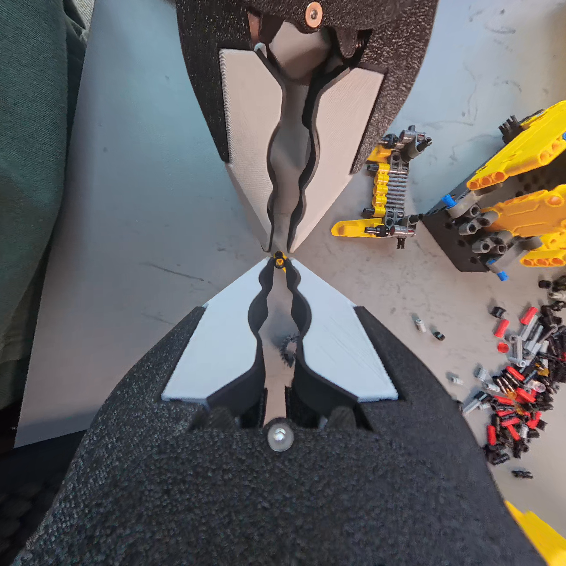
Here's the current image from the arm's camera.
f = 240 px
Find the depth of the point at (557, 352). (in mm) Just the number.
203
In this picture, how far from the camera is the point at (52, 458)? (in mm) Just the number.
160
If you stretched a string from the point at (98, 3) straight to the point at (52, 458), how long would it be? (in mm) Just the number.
305
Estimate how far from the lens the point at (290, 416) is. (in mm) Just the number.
186
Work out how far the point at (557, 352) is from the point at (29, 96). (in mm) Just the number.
413
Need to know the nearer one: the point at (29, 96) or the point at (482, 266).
point at (29, 96)
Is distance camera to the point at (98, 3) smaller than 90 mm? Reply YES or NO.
NO
